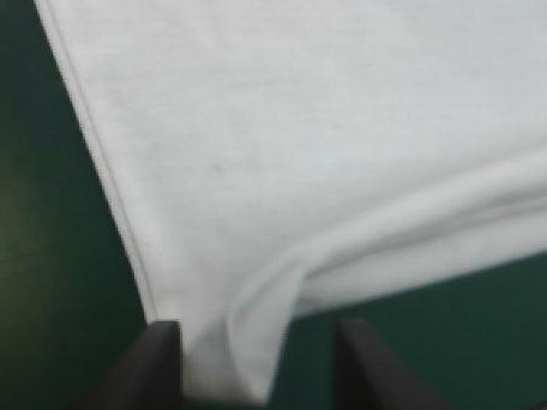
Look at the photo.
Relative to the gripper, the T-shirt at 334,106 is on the right.
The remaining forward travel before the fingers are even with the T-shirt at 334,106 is 58 mm.
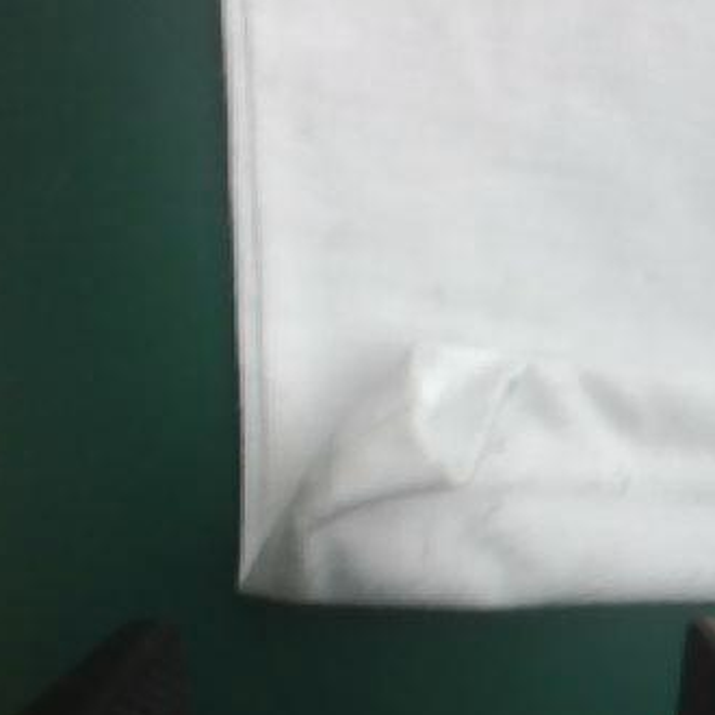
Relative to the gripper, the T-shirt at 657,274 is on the right.
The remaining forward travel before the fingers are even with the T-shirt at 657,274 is 64 mm.
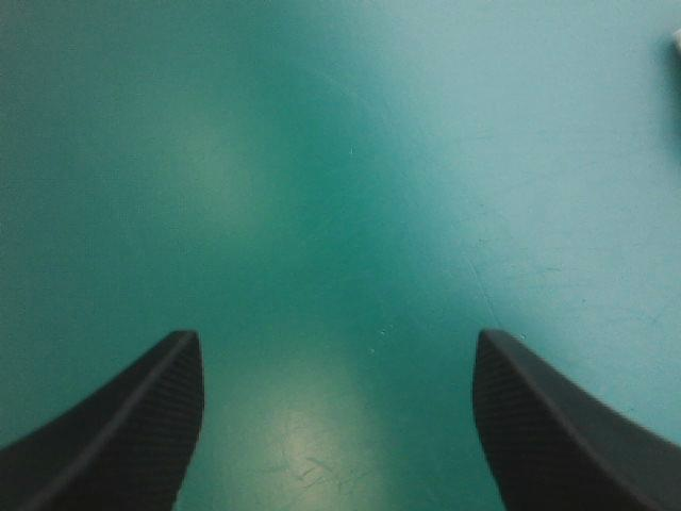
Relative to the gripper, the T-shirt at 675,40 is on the right.
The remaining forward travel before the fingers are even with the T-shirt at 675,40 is 239 mm.
